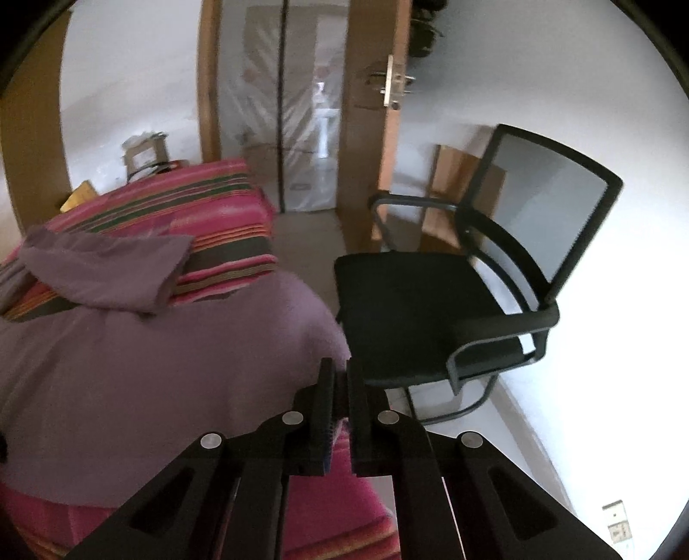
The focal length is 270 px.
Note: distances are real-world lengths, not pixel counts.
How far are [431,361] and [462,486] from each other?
503mm

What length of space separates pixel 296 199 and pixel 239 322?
1.864m

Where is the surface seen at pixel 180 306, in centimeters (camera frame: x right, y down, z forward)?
(-11.6, 0.7, 16.4)

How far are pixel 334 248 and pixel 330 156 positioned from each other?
2.337ft

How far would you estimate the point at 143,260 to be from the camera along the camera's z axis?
0.193 metres

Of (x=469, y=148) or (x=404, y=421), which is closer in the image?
(x=404, y=421)

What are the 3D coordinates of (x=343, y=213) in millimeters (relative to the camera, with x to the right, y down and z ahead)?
(0, -510, 1581)

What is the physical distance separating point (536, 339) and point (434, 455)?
628mm

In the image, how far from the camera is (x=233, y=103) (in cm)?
121.2

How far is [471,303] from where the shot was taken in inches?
25.66

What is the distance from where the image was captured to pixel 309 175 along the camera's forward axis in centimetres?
174.8

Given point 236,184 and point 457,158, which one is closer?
point 236,184

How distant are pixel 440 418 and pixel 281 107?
1850mm

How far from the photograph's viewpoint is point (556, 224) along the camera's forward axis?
1.489 ft

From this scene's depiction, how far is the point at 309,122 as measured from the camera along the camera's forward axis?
1474 millimetres

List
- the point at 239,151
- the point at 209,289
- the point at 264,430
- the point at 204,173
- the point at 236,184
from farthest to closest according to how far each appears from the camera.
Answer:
the point at 239,151, the point at 204,173, the point at 236,184, the point at 209,289, the point at 264,430

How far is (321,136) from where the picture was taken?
156.9cm

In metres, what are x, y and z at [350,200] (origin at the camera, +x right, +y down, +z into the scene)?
(0.037, -0.506, 1.349)

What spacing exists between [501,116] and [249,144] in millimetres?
1464

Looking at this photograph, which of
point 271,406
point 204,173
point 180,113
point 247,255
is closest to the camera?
point 271,406

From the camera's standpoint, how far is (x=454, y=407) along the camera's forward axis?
848mm

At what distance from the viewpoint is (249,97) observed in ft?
4.023

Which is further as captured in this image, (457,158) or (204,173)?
(457,158)
